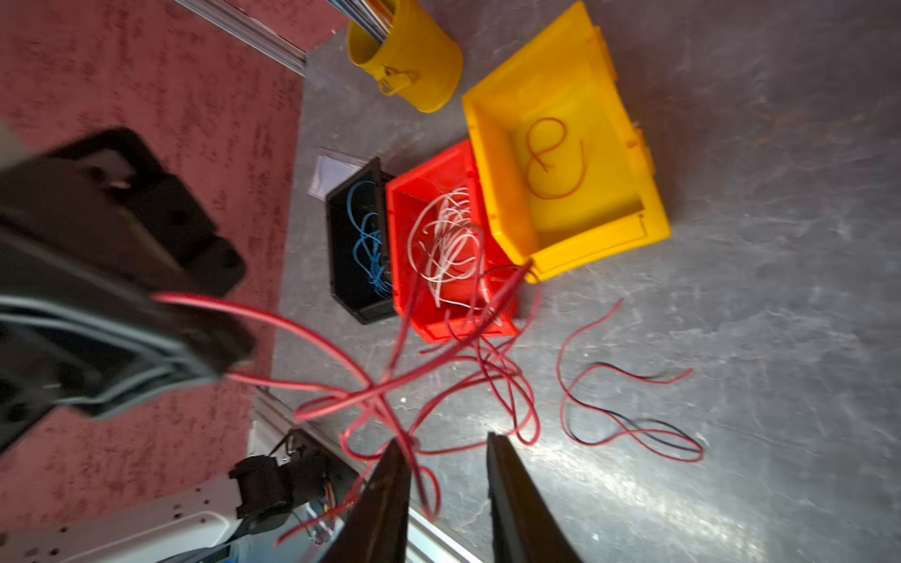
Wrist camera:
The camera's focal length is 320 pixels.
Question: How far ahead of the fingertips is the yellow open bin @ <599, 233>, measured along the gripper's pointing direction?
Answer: 7.3 inches

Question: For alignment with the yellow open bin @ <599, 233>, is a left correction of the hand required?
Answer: no

